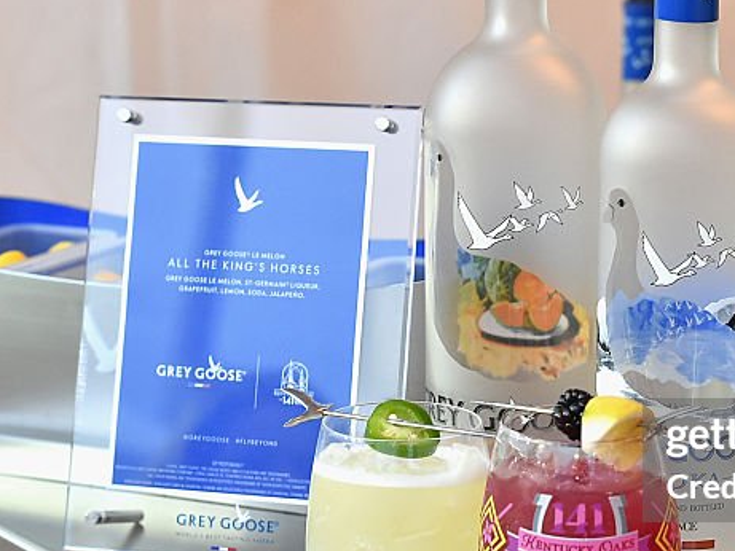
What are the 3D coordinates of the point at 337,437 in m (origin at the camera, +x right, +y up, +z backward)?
(-0.01, -0.08, -0.81)

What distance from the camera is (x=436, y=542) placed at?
785 mm

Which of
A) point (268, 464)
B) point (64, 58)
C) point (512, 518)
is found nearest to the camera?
point (512, 518)

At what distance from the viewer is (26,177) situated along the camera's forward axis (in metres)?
1.62

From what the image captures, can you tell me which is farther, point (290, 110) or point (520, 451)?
point (290, 110)

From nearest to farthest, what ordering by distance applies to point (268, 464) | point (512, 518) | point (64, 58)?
point (512, 518) < point (268, 464) < point (64, 58)

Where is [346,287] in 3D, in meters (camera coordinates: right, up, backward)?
(-0.01, -0.01, -0.93)

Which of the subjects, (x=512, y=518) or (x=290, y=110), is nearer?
(x=512, y=518)

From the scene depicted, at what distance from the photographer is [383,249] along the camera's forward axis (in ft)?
3.03

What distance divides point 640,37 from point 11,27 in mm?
606

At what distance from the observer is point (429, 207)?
907 millimetres

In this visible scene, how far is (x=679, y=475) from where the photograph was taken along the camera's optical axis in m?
0.80

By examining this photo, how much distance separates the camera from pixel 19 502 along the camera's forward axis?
1060 mm

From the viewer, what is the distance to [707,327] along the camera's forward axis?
31.9 inches

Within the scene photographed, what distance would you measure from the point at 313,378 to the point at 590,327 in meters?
0.16

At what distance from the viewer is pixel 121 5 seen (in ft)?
5.36

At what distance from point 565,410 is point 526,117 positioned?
0.18 metres

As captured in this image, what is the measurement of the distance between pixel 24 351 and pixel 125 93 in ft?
2.11

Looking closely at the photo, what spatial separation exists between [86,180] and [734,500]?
980 millimetres

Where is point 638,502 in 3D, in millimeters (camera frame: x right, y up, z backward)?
(122, -102, -733)

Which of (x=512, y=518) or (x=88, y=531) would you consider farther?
(x=88, y=531)

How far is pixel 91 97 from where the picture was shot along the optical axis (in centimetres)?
164

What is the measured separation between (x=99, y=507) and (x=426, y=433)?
25 centimetres
